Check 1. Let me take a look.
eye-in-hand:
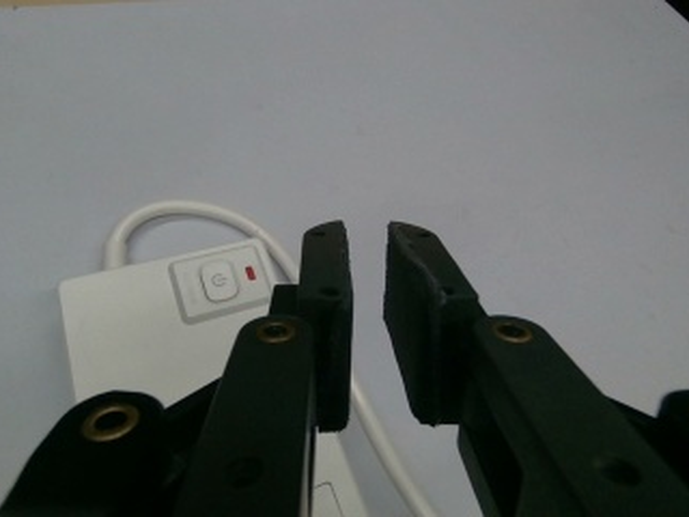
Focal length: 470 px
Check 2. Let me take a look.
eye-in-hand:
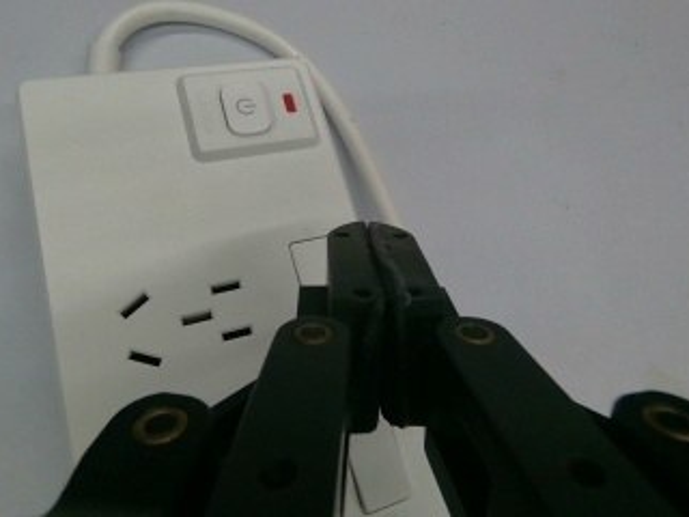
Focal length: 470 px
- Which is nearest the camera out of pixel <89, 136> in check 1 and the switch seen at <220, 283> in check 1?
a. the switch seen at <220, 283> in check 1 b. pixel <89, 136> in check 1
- a.
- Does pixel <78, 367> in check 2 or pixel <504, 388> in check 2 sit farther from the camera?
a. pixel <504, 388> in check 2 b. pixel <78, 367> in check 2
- b.
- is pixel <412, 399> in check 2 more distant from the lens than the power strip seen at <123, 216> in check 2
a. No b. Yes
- a.
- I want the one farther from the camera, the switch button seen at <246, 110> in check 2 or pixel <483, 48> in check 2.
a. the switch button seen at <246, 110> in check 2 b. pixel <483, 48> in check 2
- b.
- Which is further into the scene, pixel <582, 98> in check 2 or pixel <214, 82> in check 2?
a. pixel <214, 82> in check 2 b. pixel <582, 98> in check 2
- b.
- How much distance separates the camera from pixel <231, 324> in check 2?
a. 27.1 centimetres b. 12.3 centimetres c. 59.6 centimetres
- b.
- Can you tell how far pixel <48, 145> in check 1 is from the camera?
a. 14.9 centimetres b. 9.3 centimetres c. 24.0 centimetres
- c.
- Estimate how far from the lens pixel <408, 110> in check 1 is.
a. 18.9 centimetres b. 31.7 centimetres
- b.
